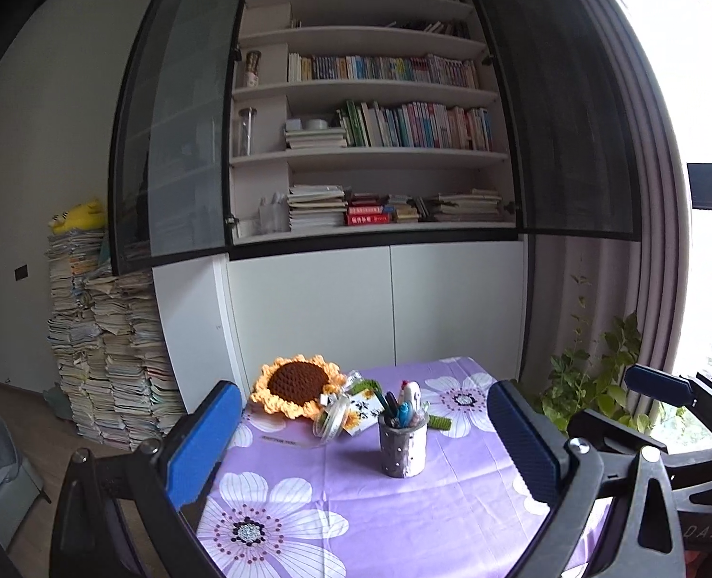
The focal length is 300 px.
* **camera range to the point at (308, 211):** 91.6 centimetres
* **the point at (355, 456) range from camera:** 42.9 centimetres
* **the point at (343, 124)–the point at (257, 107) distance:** 32.5 centimetres
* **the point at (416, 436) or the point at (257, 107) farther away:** the point at (257, 107)
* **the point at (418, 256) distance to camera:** 92.1 centimetres
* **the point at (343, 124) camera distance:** 96.4 centimetres
